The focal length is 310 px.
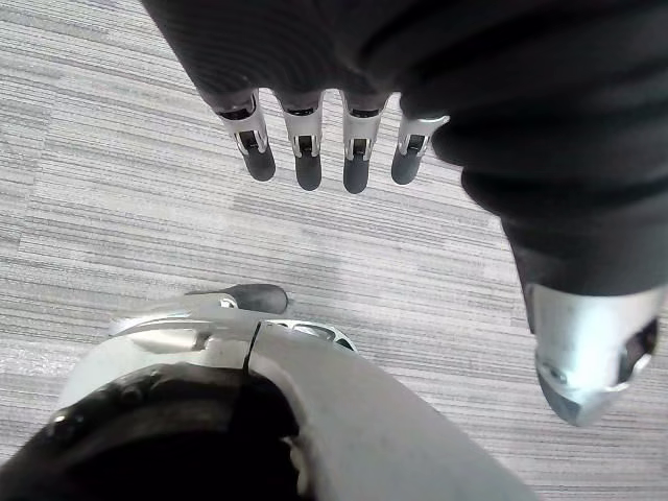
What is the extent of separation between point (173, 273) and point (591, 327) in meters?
0.575

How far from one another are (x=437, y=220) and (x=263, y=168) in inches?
21.07

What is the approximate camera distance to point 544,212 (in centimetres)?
6.6

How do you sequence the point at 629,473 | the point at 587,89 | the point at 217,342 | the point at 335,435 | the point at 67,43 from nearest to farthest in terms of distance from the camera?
the point at 587,89, the point at 335,435, the point at 217,342, the point at 67,43, the point at 629,473

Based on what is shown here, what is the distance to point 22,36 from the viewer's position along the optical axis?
0.505 metres

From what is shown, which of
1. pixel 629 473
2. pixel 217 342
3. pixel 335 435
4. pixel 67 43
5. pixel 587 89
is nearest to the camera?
pixel 587 89

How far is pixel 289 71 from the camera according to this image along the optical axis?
77mm

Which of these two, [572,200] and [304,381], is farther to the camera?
[304,381]

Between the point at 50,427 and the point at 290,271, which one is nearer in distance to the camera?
the point at 50,427

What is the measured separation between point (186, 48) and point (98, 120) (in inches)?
23.89

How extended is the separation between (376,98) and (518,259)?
0.064 metres

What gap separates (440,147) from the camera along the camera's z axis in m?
0.076

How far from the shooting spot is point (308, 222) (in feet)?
1.921

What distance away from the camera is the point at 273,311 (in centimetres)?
54.8

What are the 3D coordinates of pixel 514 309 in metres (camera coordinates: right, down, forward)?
(0.359, 0.105, 0.668)

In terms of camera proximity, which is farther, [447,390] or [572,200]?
[447,390]

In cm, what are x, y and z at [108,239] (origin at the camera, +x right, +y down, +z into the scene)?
(-38.6, -3.3, 51.9)

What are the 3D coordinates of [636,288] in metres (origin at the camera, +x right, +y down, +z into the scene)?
(0.066, 0.007, 0.071)

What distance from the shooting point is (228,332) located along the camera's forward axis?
141 millimetres

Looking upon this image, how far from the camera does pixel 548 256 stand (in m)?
0.074

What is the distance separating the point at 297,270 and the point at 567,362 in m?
0.509

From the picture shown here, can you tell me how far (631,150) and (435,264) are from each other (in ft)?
1.968

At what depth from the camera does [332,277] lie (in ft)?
1.940
